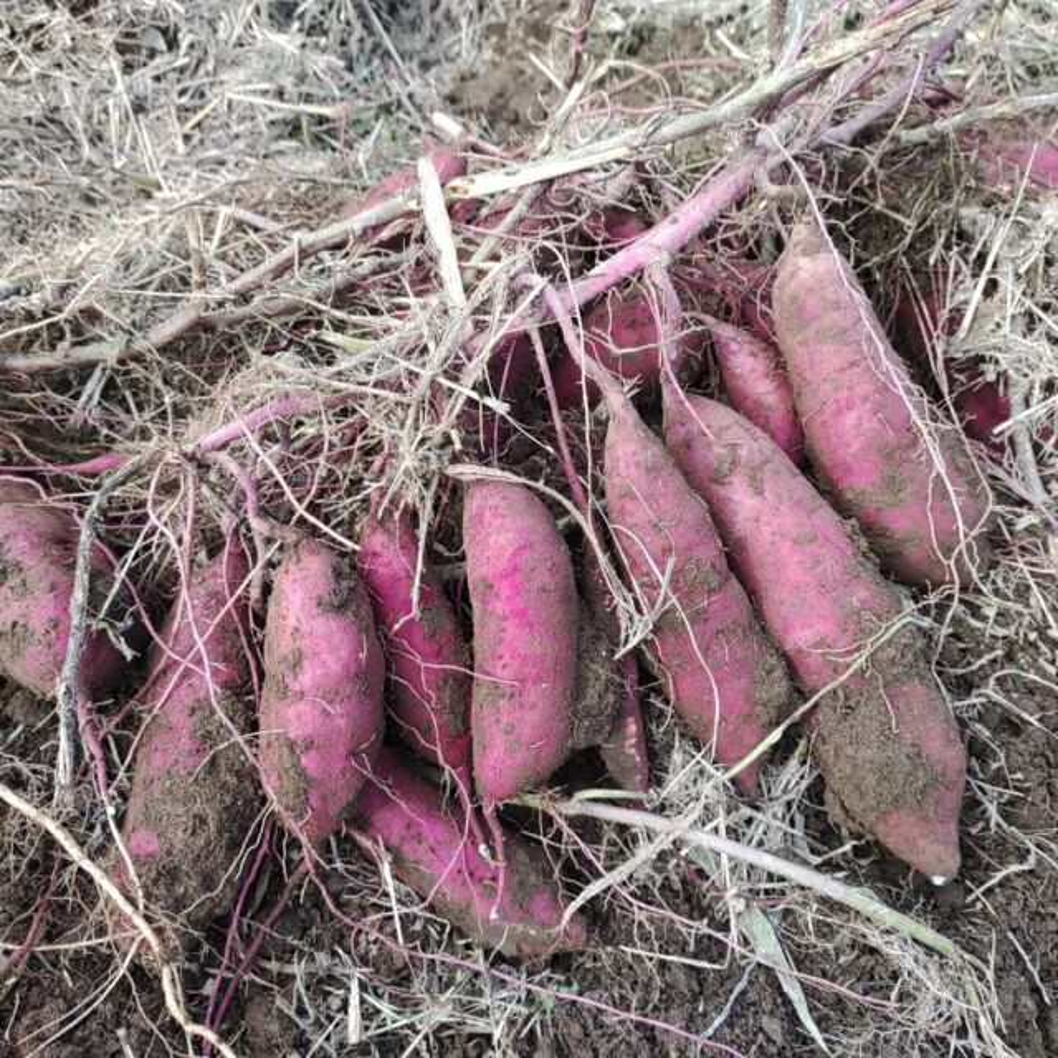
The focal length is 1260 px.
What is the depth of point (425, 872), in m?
0.454
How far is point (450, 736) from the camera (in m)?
0.462
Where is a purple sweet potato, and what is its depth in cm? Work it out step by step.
Position in the image: (827, 632)
Edge pixels: (701, 397), (956, 870)
Size in the image = √((956 - 701)² + (870 - 397)²) = 537 px
Physical size ≈ 19.5 cm
Depth = focal length · physical size / size in the image = 1260 · 19.5 / 537 = 45.8 cm
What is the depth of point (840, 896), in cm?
43.9
